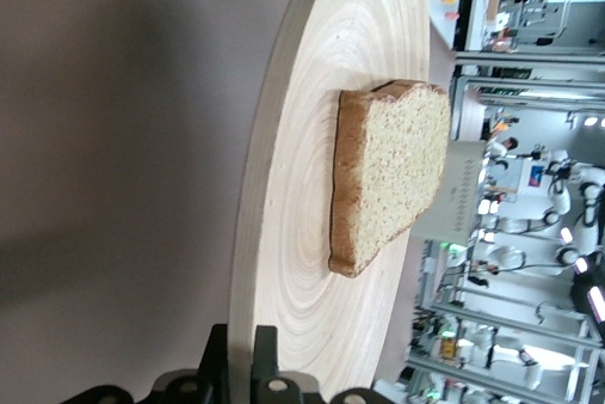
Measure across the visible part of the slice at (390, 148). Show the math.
True size ~ 9.7 cm
Endpoints: (381, 247), (397, 81)
Size in the image = sqrt((397 - 381)**2 + (247 - 81)**2) = 167 px
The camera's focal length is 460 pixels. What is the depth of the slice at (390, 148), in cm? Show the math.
Depth = focal length * true size / size in the image = 460 * 9.7 / 167 = 26.7 cm
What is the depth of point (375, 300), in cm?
32.7
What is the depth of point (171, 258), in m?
0.34
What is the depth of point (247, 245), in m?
0.13
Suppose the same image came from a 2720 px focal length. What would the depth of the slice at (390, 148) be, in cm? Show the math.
Depth = focal length * true size / size in the image = 2720 * 9.7 / 167 = 158.0 cm
